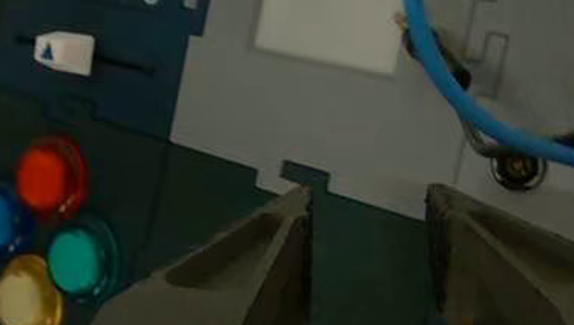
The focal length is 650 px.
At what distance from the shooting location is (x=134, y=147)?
23.5 centimetres

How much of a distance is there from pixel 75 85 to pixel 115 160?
35 mm

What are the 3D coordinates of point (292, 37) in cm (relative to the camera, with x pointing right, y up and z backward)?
(0.2, 3.9, -20.1)

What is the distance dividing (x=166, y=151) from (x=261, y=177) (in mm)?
40

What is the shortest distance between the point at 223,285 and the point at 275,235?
0.021 m

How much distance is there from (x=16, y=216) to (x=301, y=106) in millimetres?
130

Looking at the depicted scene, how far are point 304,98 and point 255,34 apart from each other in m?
0.028

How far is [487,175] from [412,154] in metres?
0.022

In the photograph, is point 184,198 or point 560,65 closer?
point 560,65

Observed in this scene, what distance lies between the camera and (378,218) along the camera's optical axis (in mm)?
187

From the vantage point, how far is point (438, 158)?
177mm

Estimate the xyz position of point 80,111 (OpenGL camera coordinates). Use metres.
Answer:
(-0.077, 0.020, -0.248)

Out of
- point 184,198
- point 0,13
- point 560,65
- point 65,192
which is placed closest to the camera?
point 560,65

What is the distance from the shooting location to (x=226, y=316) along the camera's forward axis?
0.083 m

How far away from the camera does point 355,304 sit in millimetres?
192

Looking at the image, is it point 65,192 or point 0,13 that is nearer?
point 65,192

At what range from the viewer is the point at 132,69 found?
0.770 ft

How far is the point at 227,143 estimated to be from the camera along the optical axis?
0.704ft

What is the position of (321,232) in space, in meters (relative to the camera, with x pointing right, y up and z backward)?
(0.011, -0.020, -0.197)

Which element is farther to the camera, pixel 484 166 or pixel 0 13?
pixel 0 13

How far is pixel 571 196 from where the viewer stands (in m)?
0.160

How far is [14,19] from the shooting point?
0.872 feet

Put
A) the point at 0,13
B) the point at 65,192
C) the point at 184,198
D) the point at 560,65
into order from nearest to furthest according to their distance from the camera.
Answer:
the point at 560,65 → the point at 184,198 → the point at 65,192 → the point at 0,13
